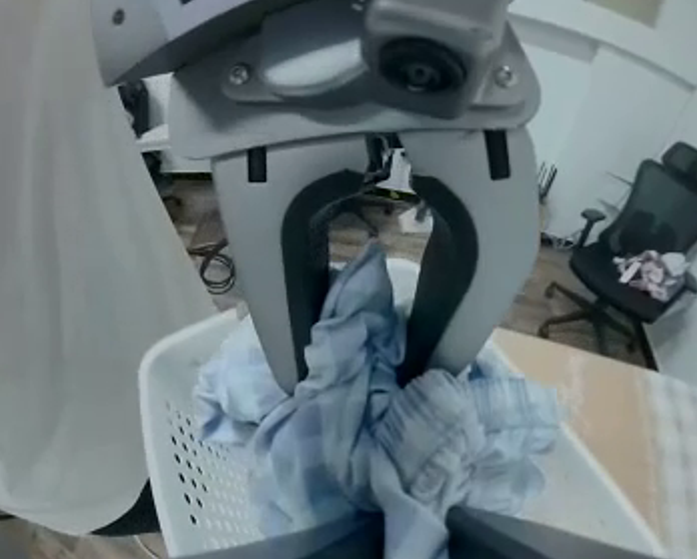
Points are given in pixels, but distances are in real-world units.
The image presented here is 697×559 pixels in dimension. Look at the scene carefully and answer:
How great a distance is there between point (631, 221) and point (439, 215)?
74.29 inches

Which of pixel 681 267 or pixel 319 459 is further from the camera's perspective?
pixel 681 267

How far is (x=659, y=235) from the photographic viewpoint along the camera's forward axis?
3.557 ft

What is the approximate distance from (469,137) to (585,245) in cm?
178.3

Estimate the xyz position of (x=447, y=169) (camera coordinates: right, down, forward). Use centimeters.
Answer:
(2.7, -3.3, 8.4)

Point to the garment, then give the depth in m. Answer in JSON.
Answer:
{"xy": [387, 427], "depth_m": 0.101}

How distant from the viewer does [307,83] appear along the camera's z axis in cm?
7.2

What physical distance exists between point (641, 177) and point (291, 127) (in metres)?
1.971

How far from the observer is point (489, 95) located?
0.224 ft

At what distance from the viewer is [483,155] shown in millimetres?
81

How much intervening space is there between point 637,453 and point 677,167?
169.7 centimetres

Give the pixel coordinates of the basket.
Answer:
[187,443]

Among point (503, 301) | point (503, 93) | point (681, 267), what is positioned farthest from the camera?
point (681, 267)

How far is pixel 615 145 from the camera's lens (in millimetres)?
1504

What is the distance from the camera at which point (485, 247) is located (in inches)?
3.51

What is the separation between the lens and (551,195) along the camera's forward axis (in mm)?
1914

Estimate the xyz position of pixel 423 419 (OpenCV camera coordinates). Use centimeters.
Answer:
(2.5, 4.9, 9.6)

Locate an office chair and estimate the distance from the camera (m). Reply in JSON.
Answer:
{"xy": [639, 255], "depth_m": 1.128}

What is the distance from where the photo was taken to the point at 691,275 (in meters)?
0.850

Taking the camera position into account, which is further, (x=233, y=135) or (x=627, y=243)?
(x=627, y=243)
